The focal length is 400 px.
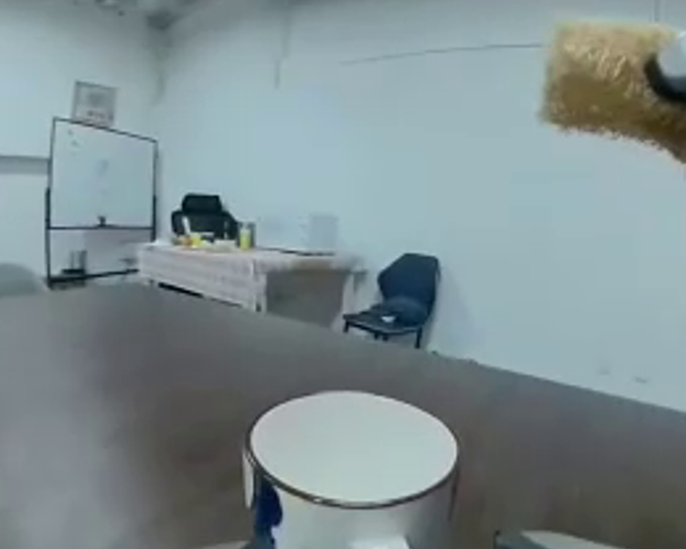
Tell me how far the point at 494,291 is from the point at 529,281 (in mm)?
215

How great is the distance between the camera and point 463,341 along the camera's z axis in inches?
94.21

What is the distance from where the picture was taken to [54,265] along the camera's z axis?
11.484 feet

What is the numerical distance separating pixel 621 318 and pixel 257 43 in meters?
3.508

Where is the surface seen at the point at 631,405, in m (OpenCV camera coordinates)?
(0.348, 0.149, 0.388)

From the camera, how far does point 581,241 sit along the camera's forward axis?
1.994 metres

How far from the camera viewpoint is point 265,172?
10.783ft

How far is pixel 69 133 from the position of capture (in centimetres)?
309.5

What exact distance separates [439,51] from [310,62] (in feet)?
3.462

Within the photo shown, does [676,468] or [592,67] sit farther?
[676,468]

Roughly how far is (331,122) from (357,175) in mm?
476

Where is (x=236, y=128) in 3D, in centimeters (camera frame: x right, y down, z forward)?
(-94.3, -130.1, 348.2)

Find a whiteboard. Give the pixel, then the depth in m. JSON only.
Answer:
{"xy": [120, 175], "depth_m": 3.652}

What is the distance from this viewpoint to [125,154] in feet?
12.060

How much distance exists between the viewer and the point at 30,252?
342.2 centimetres

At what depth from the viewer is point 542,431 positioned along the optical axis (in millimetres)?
331

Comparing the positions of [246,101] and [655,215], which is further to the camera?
[246,101]

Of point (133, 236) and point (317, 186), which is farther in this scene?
point (133, 236)
